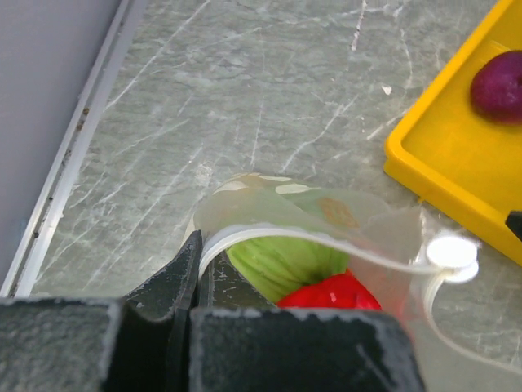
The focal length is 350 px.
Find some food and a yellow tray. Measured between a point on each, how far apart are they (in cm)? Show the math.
Food: pixel (519, 82), depth ≈ 33.6 cm
Yellow tray: pixel (485, 169), depth ≈ 36.7 cm
Gap across the image ≈ 8.2 cm
Depth gap = 36.7 − 33.6 = 3.1 cm
Total distance = √(gap across the image² + depth gap²) = √(8.2² + 3.1²) = 8.8 cm
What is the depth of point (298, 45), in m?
0.433
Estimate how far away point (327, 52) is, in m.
0.427
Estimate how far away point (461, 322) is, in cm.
32.6
